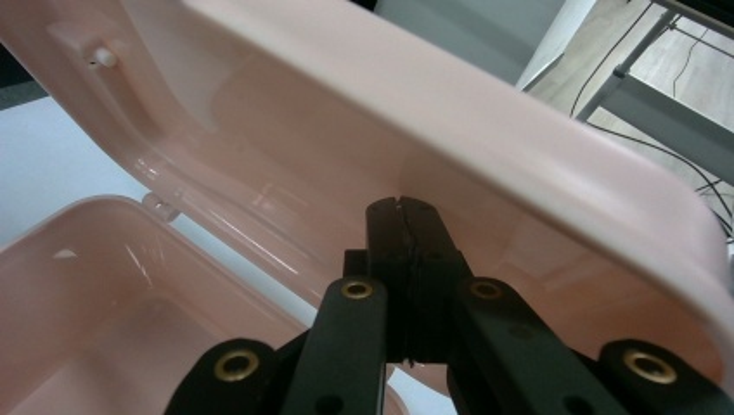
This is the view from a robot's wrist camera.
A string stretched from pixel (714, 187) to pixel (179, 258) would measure 2.30 m.
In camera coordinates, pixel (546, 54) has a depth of 1.70 m.
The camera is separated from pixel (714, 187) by 1.73 m.
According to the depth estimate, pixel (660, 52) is 2.57 m from the camera.
